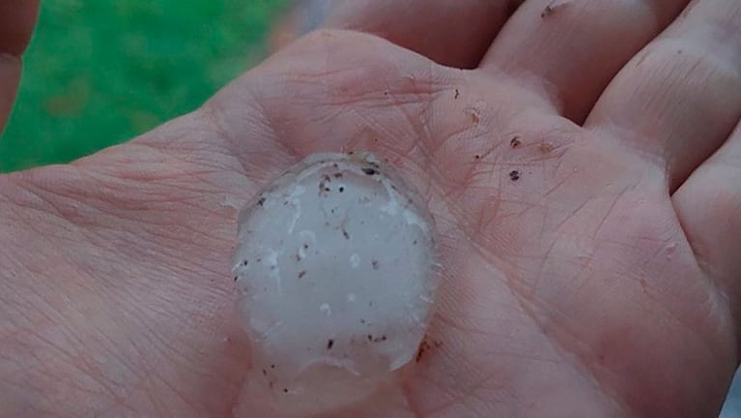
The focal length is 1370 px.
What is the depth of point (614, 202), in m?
0.227
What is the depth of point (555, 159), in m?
0.237
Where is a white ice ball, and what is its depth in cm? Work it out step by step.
Location: (334, 280)
Edges: (313, 411), (354, 154)
Size in the image = sqrt((354 - 313)^2 + (411 - 154)^2) = 260 px
Physical size: about 4.0 cm
Depth = focal length * physical size / size in the image = 1370 * 4.0 / 260 = 21.1 cm
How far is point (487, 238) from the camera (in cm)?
22.7
